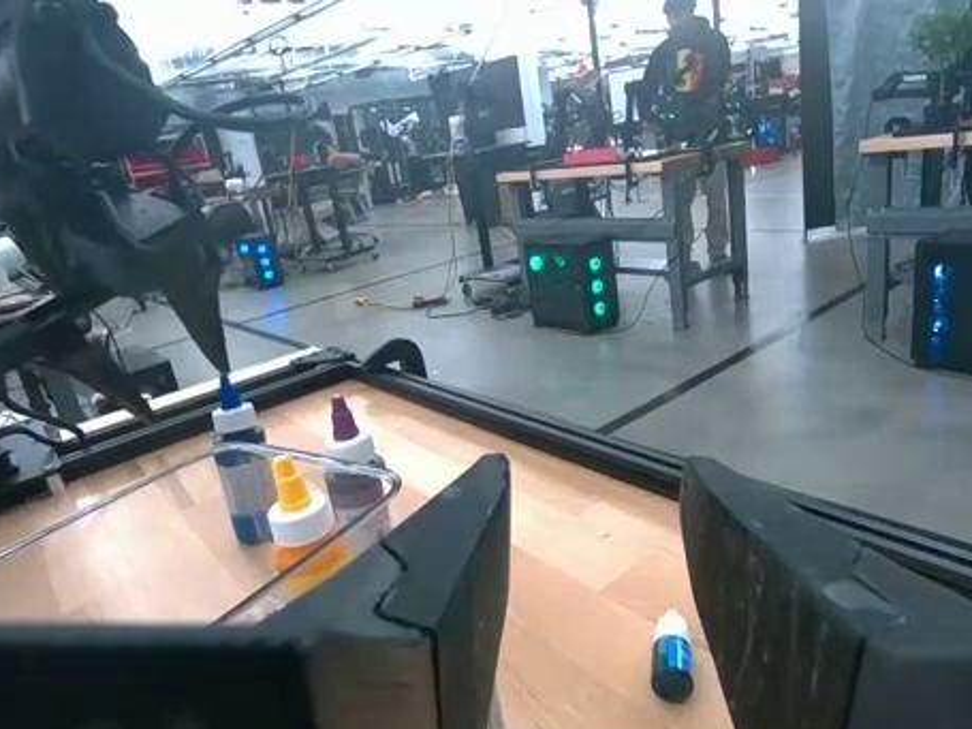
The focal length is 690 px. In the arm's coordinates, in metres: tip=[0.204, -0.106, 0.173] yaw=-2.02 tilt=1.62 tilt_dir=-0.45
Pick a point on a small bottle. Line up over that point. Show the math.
Small bottle: at (671, 650)
Going straight down, the gripper lands: below the image
Offset right in the image ≈ 0.028 m
Offset up in the image ≈ 0.160 m
Image right, in the arm's axes = (cos(yaw), sin(yaw)) = (cos(-2.02), sin(-2.02)) = (-0.434, -0.901)
Image up, in the arm's axes = (-sin(yaw), cos(yaw)) = (0.901, -0.434)
Move = offset right × image right + offset up × image up = 0.028 × (-0.434, -0.901) + 0.160 × (0.901, -0.434) = (0.132, -0.095) m
New position = tip + move = (0.204, -0.106) + (0.132, -0.095) = (0.336, -0.201) m
Length of the move = √(0.132² + (-0.095)²) = 0.163 m
Lined up already (within 0.02 m)? 0.163 ≥ 0.02, so no
